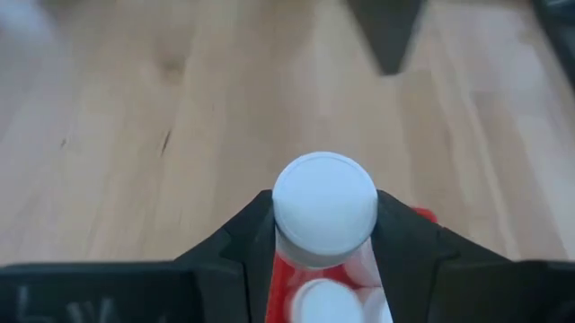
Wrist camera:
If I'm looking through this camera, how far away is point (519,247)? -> It's roughly 26.6 centimetres from the lens.
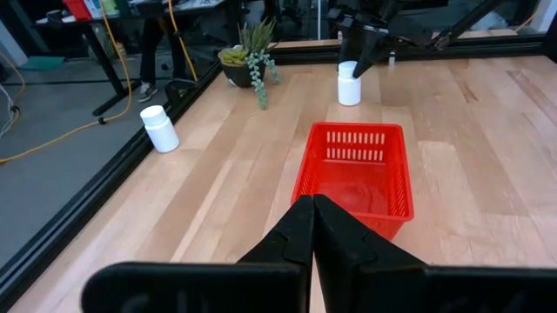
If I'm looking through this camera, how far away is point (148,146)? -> It's roughly 48.1 centimetres from the lens.
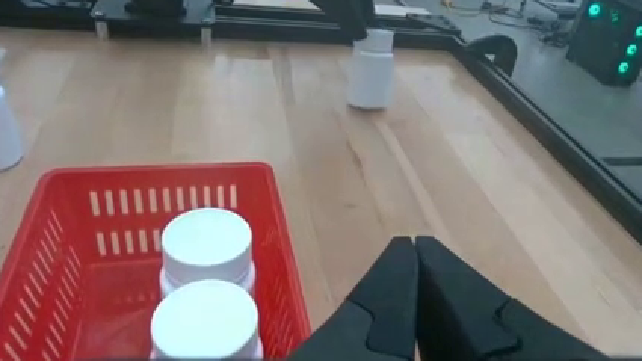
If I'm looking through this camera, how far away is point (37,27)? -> It's roughly 54.5 centimetres from the lens.
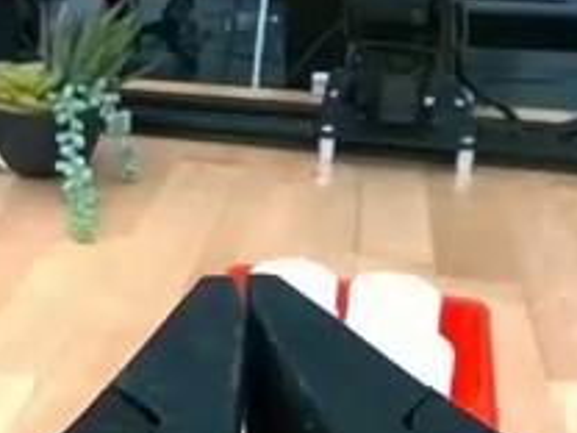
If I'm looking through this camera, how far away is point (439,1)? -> It's roughly 69.3 centimetres from the lens.
